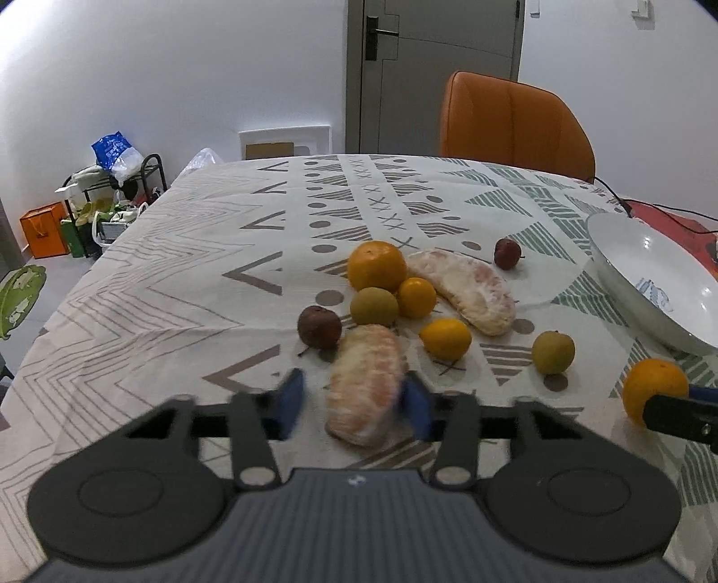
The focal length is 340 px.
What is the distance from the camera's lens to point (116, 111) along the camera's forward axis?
1.253m

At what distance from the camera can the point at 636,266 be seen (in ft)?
0.873

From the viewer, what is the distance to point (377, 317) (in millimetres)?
190

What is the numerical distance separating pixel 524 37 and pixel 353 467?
1971 millimetres

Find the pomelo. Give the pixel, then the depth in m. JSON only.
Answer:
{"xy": [366, 383], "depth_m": 0.132}

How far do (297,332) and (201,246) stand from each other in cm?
13.7

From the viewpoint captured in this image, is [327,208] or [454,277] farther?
[327,208]

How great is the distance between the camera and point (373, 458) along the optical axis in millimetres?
140

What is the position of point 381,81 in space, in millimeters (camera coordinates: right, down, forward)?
(126, -1063, 1375)

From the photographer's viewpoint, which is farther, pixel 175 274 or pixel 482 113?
pixel 482 113

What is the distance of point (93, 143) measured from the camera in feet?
4.348

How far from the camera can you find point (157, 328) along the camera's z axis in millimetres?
193

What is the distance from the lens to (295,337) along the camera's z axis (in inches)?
7.73

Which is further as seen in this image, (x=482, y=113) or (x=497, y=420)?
(x=482, y=113)

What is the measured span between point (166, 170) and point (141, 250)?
5.475ft

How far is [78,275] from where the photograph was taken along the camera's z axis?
143.7 cm

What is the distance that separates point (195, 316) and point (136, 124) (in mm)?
1839

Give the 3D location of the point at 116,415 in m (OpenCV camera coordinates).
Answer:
(-0.132, 0.064, 0.141)
